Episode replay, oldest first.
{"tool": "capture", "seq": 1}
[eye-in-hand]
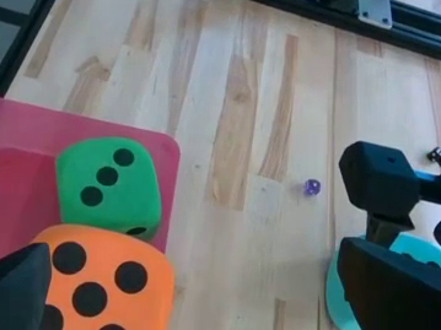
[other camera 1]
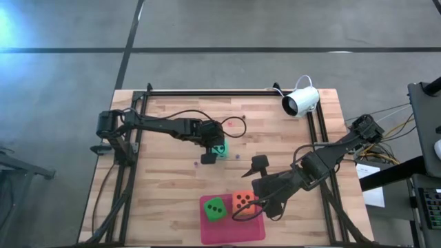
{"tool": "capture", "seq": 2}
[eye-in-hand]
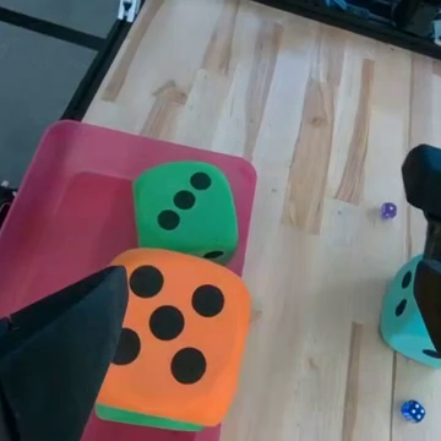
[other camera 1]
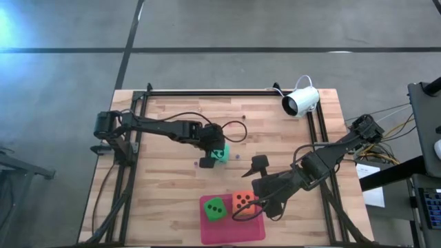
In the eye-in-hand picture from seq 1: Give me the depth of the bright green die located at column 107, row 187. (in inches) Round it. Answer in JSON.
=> {"answer_in": 12}
